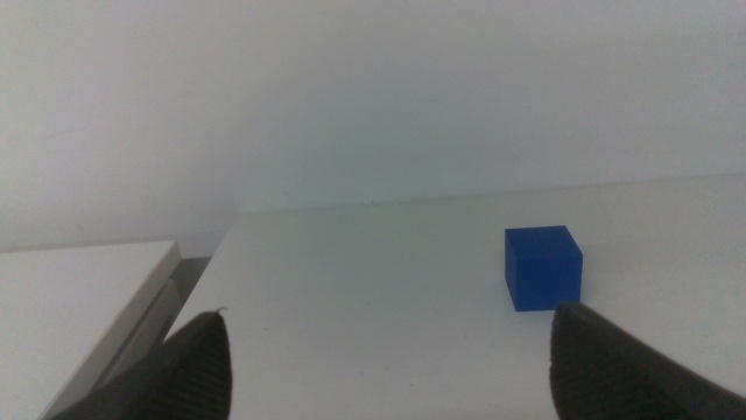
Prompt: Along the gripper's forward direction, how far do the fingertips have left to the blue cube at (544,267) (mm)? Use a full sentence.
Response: The blue cube at (544,267) lies ahead of the gripper tips, along the gripper axis, by 257 mm.

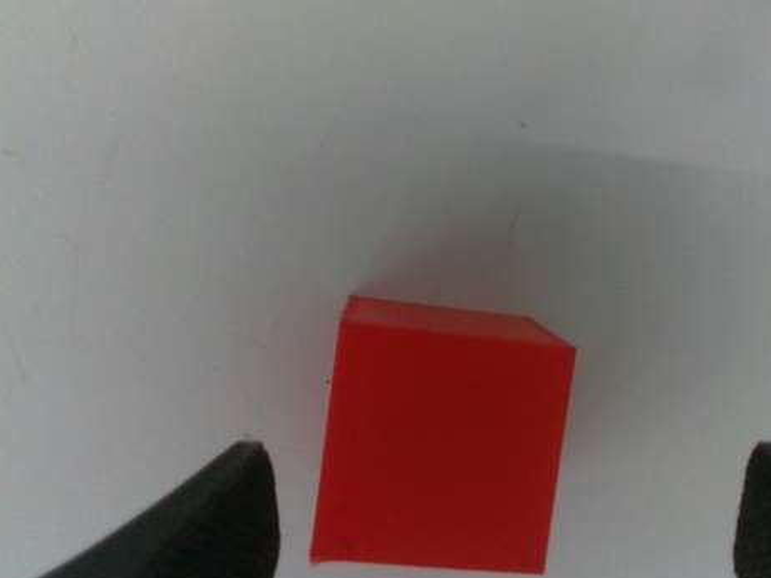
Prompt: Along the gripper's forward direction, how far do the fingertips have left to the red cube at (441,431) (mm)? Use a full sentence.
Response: The red cube at (441,431) lies ahead of the gripper tips, along the gripper axis, by 30 mm.

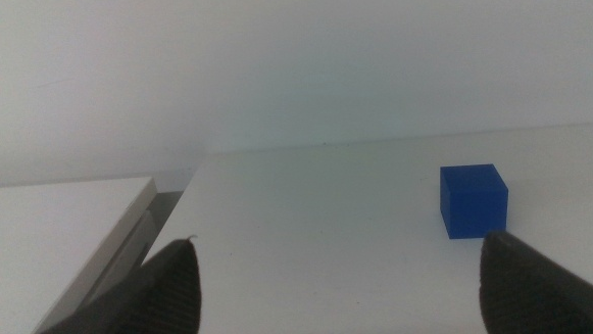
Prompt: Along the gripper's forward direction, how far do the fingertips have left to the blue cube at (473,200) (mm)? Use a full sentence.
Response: The blue cube at (473,200) lies ahead of the gripper tips, along the gripper axis, by 257 mm.

